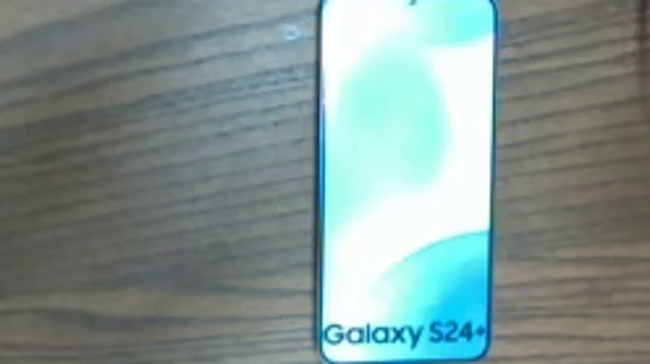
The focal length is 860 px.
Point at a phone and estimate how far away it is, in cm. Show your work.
Location: (410, 40)
Edge pixels: (319, 174), (495, 177)
Size in the image = sqrt((495 - 319)^2 + (177 - 174)^2) = 176 px
Actual size ≈ 7.5 cm
Distance from the camera = focal length * actual size / size in the image = 860 * 7.5 / 176 = 36.6 cm
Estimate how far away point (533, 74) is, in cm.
37.2
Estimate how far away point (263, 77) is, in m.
0.356
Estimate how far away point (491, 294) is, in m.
0.367
